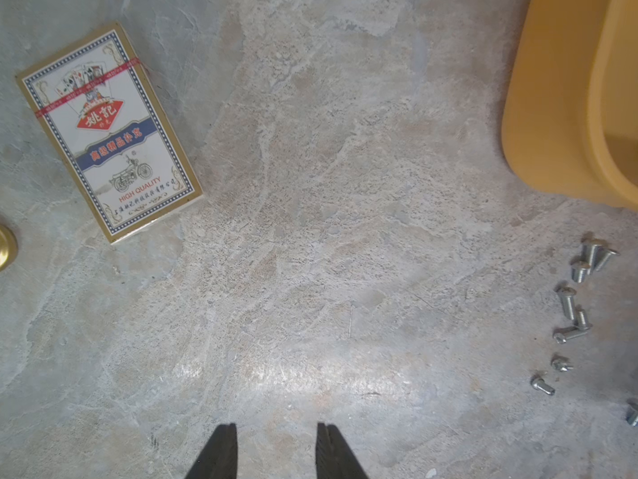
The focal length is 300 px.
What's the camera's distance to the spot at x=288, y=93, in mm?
179

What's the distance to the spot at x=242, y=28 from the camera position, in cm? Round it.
17

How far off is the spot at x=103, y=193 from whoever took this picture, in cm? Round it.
15

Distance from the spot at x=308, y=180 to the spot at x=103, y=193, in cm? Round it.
11

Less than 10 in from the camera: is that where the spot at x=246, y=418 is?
Yes.

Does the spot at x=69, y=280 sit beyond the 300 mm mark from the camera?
No.

